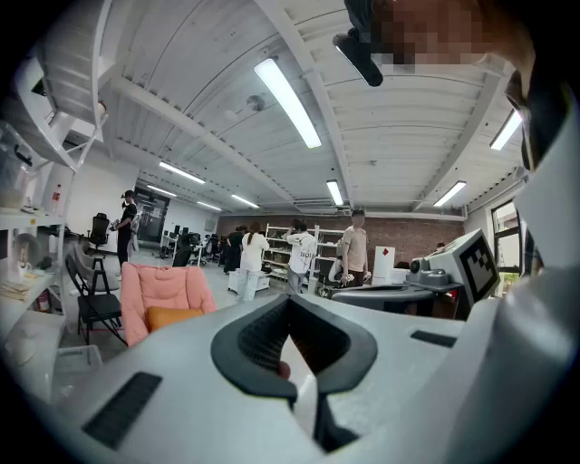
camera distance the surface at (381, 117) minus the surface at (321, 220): -3.61m
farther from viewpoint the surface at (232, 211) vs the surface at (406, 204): The surface at (232, 211)
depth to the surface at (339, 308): 0.07m
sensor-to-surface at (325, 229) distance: 4.66m
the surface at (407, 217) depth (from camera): 3.31m
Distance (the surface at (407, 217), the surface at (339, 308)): 4.78m
